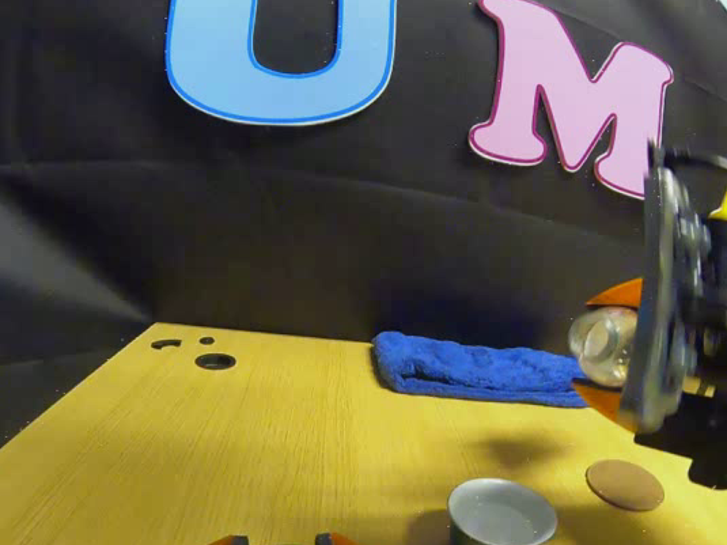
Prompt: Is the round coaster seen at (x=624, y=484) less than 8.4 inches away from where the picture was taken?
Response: No

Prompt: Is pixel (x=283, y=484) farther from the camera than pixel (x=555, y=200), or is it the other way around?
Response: pixel (x=555, y=200)

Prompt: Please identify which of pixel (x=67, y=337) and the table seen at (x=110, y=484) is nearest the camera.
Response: table seen at (x=110, y=484)

